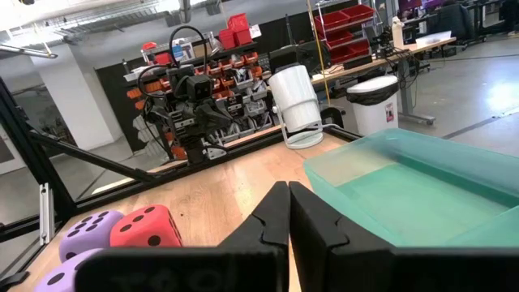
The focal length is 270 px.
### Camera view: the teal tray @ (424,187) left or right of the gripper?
right

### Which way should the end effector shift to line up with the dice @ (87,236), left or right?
left

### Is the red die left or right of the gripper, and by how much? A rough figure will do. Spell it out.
left by one hundred seventy-five millimetres

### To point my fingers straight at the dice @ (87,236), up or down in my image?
down

